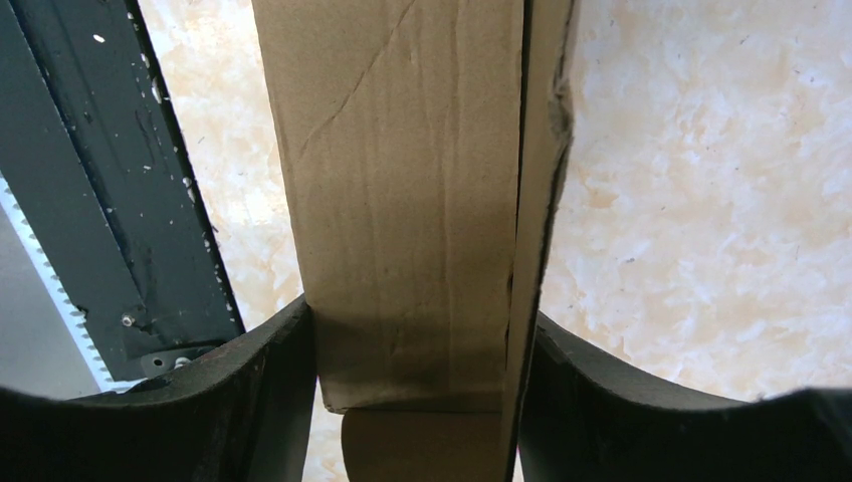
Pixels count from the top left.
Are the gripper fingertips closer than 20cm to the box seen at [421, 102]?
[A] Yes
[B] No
A
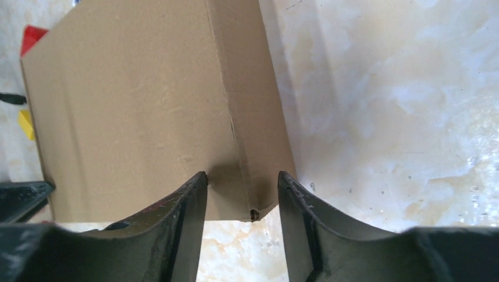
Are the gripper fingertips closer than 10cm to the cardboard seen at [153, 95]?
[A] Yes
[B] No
A
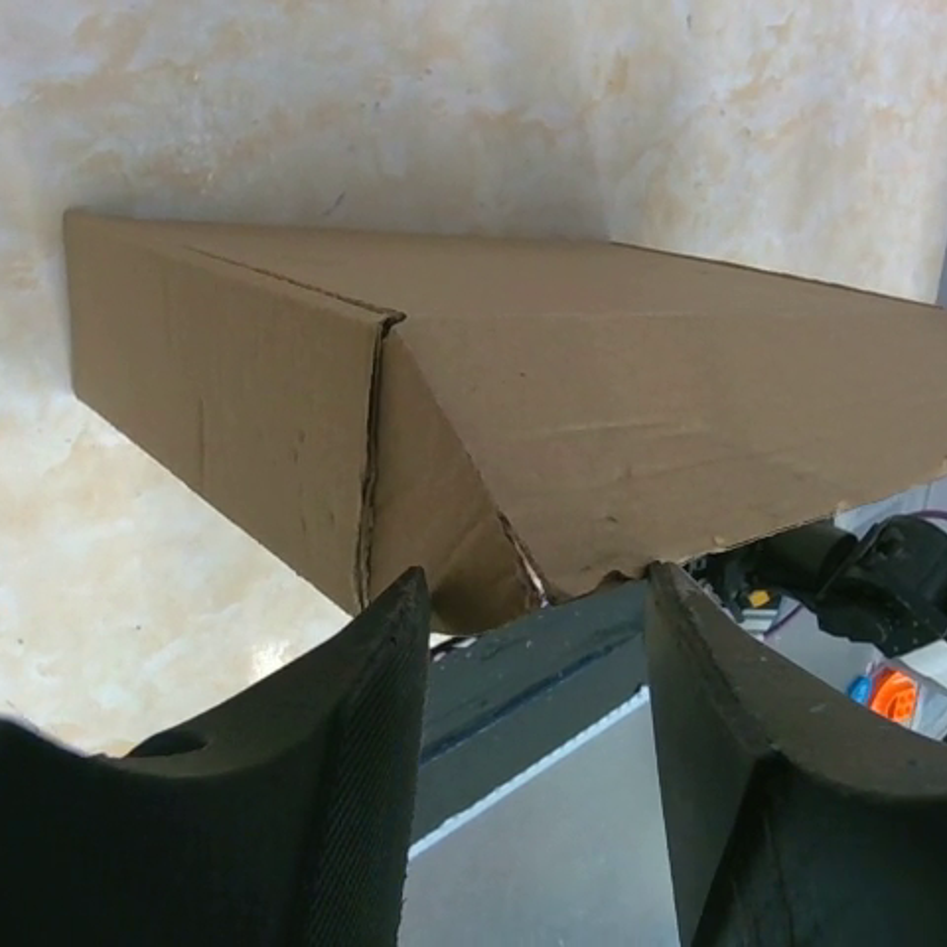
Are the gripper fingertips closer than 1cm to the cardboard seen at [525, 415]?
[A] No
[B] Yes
A
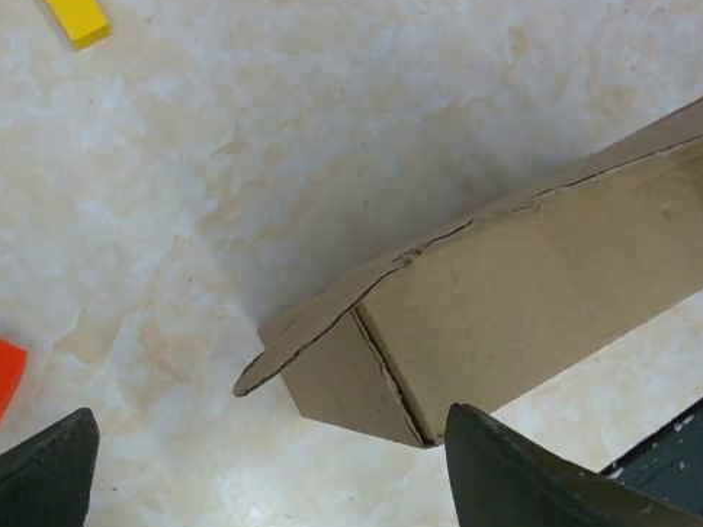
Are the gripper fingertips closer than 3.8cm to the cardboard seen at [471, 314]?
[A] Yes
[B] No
B
